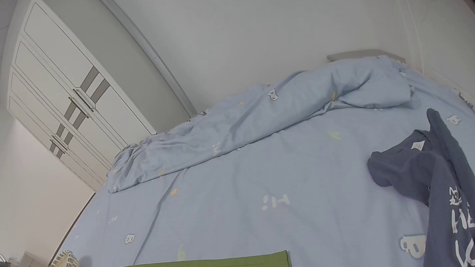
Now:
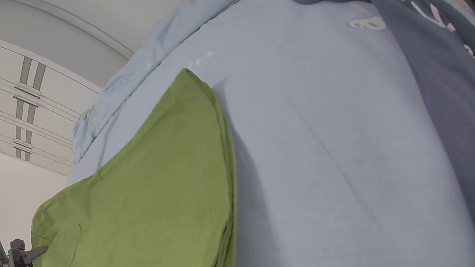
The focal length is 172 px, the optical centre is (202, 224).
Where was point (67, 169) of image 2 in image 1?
[92, 181]
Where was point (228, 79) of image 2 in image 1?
[301, 257]
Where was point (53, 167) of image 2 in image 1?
[80, 174]
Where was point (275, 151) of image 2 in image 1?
out of view
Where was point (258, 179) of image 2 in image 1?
out of view
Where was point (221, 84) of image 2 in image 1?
[294, 258]
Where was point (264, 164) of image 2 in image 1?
out of view
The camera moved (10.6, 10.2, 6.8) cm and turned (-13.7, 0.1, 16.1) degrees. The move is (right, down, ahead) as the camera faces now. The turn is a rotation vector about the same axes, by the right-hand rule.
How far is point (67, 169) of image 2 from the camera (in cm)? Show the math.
In image 1: (92, 181)
Lens distortion: too large to triangulate
Depth ≈ 176.0 cm
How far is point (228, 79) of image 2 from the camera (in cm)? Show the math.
In image 1: (301, 257)
Lens distortion: too large to triangulate
Depth ≈ 14.1 cm
